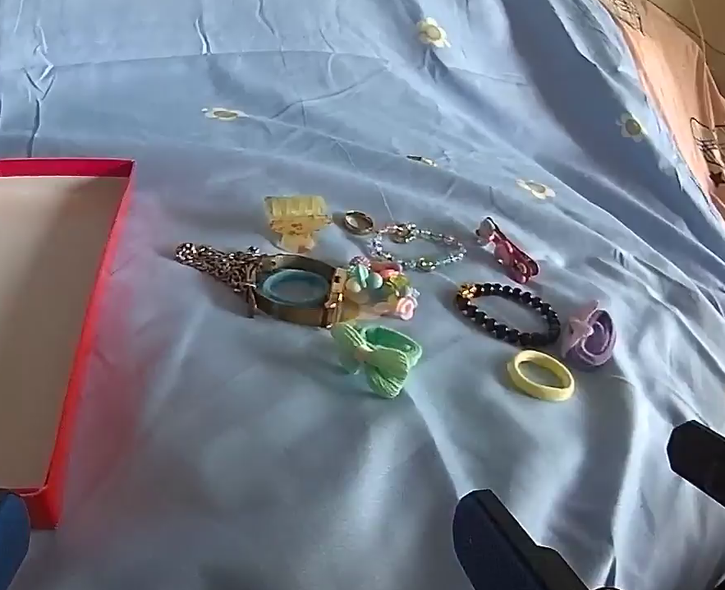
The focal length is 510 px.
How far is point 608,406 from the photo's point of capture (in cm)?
25.2

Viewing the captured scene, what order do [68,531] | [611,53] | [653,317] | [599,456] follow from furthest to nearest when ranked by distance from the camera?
[611,53] > [653,317] > [599,456] > [68,531]

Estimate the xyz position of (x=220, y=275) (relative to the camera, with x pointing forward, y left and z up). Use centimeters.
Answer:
(29.3, 8.4, 1.2)

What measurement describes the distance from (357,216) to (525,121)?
0.415 m

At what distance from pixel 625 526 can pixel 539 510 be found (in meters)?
0.050

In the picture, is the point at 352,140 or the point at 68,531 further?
the point at 352,140

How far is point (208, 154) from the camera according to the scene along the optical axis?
39.8 centimetres

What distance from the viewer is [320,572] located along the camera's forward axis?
15.0 cm

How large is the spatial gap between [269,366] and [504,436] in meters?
0.114

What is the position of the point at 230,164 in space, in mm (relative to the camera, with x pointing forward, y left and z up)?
(393, 103, 107)

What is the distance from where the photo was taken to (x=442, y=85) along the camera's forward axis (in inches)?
25.01

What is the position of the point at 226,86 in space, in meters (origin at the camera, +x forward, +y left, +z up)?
(0.528, 0.143, 0.240)

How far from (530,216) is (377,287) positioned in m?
0.200

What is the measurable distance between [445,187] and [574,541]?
31.5 cm

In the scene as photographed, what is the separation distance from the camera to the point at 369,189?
1.316ft

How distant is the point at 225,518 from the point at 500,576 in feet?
0.350

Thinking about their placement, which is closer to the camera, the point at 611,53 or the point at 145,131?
the point at 145,131

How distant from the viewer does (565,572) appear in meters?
0.078

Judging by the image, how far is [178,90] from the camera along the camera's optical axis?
50.9cm

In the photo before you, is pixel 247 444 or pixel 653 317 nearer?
pixel 247 444

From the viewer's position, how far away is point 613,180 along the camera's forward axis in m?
0.636

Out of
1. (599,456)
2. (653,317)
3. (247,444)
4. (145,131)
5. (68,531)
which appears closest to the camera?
(68,531)

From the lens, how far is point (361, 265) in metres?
0.298
